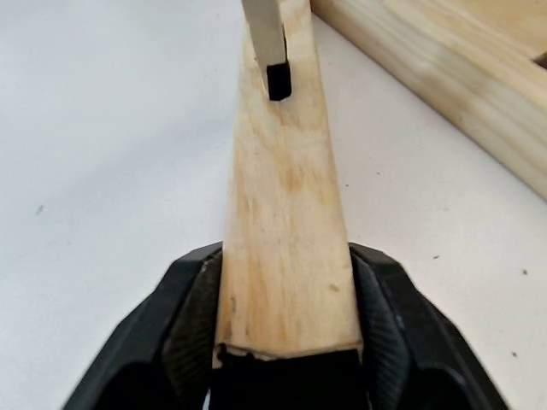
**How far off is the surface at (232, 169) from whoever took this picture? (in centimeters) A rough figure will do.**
9 centimeters

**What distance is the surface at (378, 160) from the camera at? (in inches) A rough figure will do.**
5 inches

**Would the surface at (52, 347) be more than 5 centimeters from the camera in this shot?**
yep

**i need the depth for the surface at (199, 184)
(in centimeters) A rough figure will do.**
11 centimeters

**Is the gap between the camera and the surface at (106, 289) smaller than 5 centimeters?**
nope

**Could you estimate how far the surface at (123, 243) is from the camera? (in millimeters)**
103 millimeters

